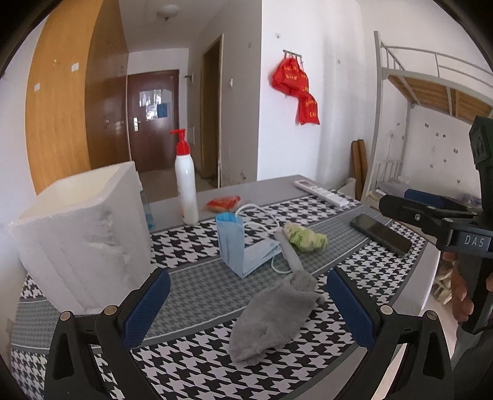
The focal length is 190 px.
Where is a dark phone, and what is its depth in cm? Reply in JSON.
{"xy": [380, 234], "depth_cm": 35.0}
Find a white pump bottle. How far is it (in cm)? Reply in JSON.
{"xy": [186, 182], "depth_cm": 35.0}
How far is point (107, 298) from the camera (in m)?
0.17
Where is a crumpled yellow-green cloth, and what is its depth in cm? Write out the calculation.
Pixel: (305, 238)
Edge pixels: (299, 250), (308, 228)
Size in pixels = √((308 - 299)² + (250 - 228)²) = 24 px
Actual size ≈ 4.1 cm
Depth = focal length × actual size / size in pixels = 190 × 4.1 / 24 = 32.5 cm
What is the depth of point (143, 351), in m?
0.15
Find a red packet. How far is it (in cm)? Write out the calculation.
Pixel: (223, 203)
Edge pixels: (206, 207), (239, 202)
Size in pixels = √((239 - 206)² + (207 - 202)²) = 33 px
Actual size ≈ 8.2 cm
Depth = focal length × actual size / size in pixels = 190 × 8.2 / 33 = 47.2 cm
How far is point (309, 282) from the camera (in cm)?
24.3
